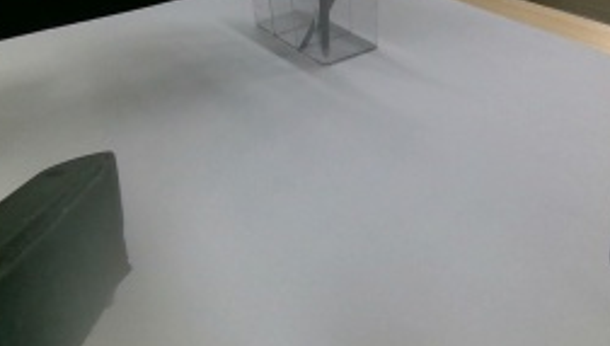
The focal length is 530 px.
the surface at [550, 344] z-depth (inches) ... 8.3
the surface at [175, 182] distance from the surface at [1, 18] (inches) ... 30.5
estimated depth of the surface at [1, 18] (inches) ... 35.3
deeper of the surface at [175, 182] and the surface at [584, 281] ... surface at [175, 182]
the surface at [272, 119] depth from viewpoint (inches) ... 14.5
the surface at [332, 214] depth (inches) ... 11.2
